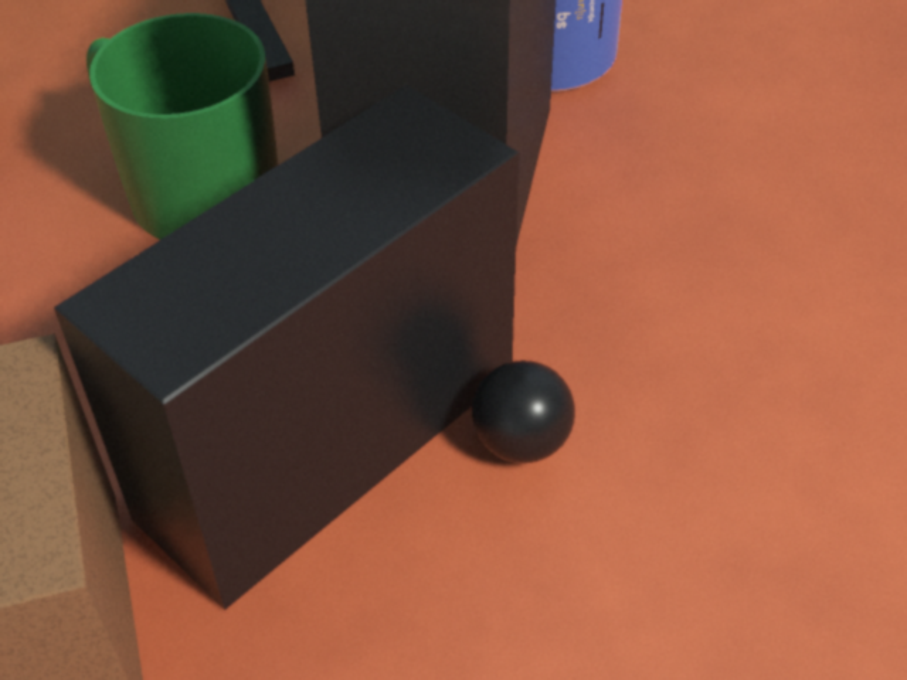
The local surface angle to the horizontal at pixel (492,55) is 90°.
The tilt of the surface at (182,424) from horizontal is 90°.
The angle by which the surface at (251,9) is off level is 0°.
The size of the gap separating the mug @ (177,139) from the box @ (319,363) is 87 millimetres.
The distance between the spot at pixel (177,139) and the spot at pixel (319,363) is 164 millimetres.
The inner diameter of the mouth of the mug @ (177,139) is 70 millimetres.
